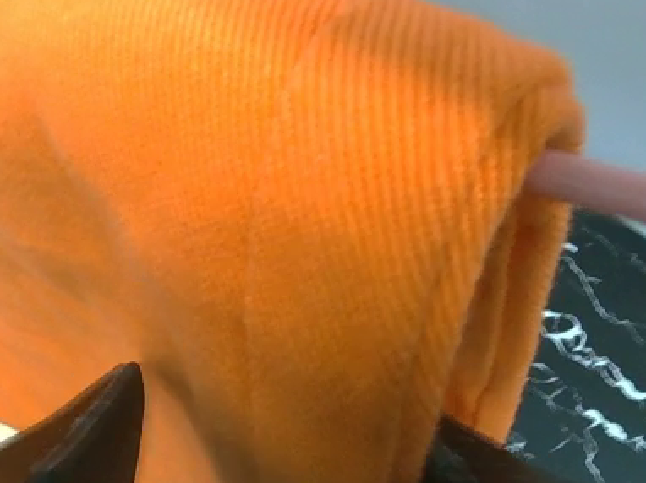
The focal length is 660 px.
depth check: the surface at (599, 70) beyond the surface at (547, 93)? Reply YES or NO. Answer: YES
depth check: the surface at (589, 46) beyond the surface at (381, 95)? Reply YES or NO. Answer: YES
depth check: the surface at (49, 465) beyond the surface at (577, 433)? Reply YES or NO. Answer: NO
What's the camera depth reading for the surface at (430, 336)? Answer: approximately 87 mm
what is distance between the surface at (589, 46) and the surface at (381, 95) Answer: approximately 506 mm
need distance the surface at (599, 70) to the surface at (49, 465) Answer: approximately 544 mm
